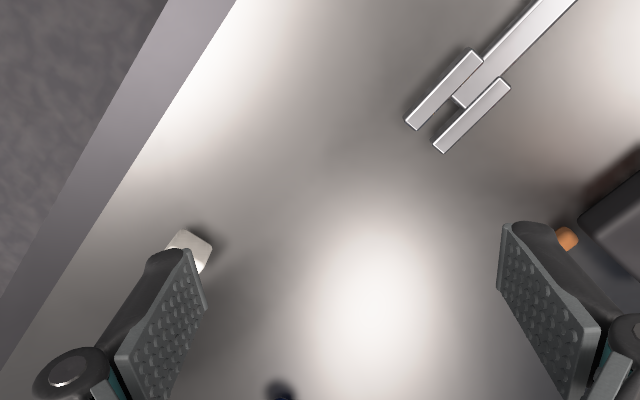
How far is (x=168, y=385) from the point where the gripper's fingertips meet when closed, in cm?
6.1

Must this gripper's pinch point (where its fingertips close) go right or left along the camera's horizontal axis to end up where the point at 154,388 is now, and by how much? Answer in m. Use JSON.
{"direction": "left", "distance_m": 0.049}

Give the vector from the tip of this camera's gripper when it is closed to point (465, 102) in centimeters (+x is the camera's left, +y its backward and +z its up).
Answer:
(-7.9, -11.2, 7.9)

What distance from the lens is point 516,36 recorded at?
22.8cm

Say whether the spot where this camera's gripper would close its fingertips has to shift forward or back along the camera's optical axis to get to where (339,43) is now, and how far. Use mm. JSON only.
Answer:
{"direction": "forward", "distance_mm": 106}

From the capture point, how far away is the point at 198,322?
0.433 feet

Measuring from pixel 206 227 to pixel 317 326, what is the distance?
0.413 feet

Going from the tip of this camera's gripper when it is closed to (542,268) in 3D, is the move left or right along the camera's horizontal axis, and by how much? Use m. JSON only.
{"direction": "right", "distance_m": 0.048}

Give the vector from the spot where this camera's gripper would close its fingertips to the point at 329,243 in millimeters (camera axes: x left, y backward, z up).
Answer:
(1, -172, -11)

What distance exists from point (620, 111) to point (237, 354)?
33.9cm

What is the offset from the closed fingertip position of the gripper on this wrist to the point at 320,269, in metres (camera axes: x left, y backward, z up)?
(0.008, -0.184, -0.032)

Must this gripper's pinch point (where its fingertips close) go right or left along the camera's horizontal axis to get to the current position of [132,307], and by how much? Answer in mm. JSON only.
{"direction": "left", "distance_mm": 57}

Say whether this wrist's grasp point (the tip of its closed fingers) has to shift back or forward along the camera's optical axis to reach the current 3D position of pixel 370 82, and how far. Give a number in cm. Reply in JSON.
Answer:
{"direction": "forward", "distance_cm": 11.6}

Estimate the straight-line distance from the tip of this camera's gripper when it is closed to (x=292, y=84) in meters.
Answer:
0.151

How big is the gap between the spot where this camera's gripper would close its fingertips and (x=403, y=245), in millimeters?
180

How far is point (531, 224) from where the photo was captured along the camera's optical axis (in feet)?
0.395

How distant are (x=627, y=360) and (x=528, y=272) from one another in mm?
32

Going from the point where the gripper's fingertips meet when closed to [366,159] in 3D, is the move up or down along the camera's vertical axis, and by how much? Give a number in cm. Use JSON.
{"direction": "up", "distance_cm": 4.8}

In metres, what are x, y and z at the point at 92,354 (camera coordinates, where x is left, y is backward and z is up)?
(0.052, -0.094, -0.035)

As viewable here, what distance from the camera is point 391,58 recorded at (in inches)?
9.58
